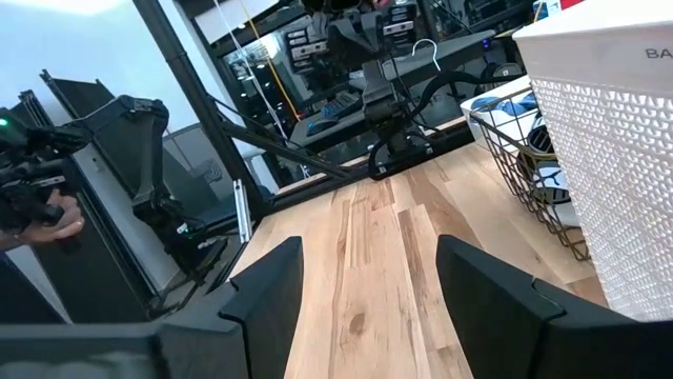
**Question:** How far into the scene is the spot at 484,206, counting from the camera?
**Answer:** 469 mm

**Question:** If I drew a straight line from the spot at 484,206 to the spot at 146,62, how long would it be?
**Answer:** 3621 mm

**Question:** In this picture, how far from the camera is the spot at 332,242?
**Answer:** 554 mm

